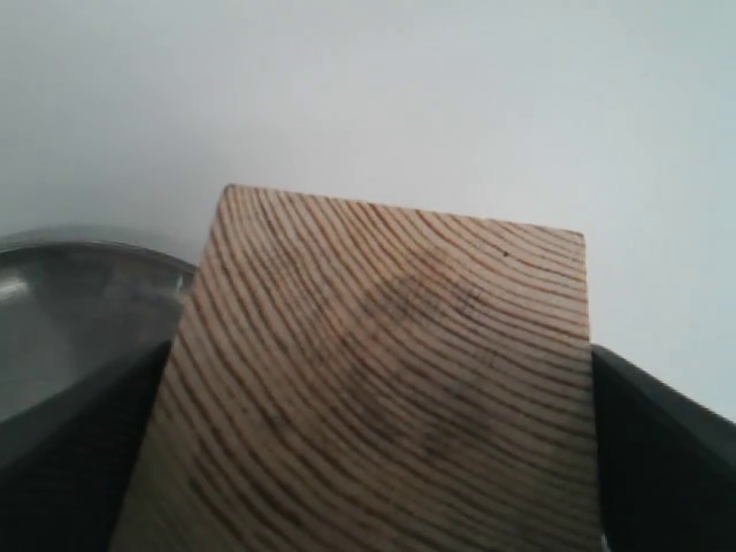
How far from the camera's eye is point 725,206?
346 mm

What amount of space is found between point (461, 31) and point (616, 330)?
0.200 meters

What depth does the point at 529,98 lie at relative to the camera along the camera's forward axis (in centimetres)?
34.6

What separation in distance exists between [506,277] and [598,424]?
0.029 m

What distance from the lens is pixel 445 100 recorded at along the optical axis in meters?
0.339

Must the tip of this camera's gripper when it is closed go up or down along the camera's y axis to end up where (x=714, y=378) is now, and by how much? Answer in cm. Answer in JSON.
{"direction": "down", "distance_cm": 3.8}

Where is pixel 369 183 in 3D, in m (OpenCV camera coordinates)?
(0.002, -0.039, 0.322)

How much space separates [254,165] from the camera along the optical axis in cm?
31.5

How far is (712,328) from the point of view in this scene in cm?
32.9

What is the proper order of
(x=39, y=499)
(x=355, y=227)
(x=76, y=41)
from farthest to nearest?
(x=76, y=41) → (x=355, y=227) → (x=39, y=499)

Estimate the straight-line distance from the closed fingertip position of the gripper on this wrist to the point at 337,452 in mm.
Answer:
48

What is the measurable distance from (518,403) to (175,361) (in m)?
0.056

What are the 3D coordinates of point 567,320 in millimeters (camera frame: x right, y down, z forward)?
(36, 12, 101)

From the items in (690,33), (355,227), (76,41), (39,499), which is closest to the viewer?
(39,499)

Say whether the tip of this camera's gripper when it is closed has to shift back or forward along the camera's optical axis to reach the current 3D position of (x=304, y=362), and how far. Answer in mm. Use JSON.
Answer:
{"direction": "back", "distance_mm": 27}

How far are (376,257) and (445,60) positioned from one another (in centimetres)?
27.1

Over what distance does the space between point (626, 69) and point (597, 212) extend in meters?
0.097

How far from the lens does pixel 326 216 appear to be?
0.108 meters

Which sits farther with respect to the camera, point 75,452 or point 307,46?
point 307,46

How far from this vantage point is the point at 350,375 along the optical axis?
9.5 cm

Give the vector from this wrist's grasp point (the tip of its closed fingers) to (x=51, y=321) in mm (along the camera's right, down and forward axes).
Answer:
(-158, 1, 164)

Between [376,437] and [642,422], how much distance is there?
0.128 ft

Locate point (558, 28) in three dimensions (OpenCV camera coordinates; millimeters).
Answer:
(120, -140, 359)

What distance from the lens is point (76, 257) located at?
0.287 m

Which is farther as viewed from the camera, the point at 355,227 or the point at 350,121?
the point at 350,121

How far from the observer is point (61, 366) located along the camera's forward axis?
11.08 inches

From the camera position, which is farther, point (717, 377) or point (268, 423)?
point (717, 377)
